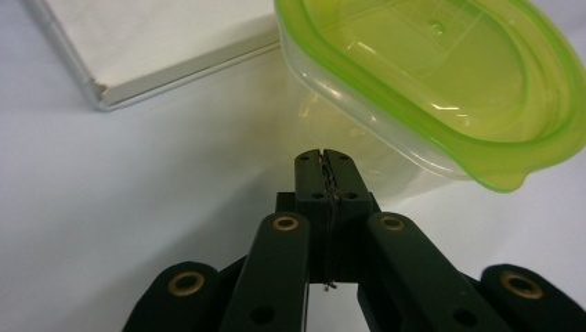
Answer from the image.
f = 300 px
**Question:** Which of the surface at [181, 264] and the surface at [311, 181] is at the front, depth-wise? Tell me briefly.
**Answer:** the surface at [181, 264]

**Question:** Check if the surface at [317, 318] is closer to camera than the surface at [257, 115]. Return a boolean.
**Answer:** True

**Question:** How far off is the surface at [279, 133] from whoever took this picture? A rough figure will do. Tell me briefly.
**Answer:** Maybe 6 inches.

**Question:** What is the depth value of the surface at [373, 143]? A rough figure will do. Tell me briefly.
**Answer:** About 6 inches from the camera.

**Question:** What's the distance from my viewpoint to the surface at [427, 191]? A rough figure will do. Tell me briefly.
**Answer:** Looks like 6 inches.

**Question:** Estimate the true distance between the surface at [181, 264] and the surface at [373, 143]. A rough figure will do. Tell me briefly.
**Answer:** Best guess: 4 inches.

